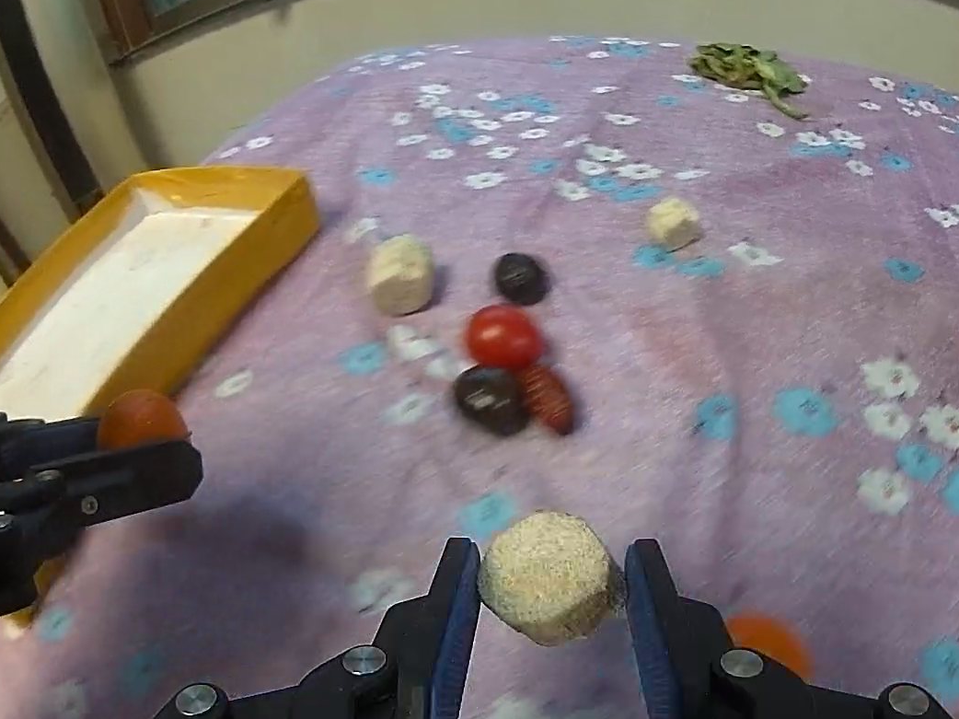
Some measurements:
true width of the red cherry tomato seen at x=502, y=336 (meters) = 0.03
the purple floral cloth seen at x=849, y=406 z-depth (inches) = 8
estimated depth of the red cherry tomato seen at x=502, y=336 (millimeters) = 215
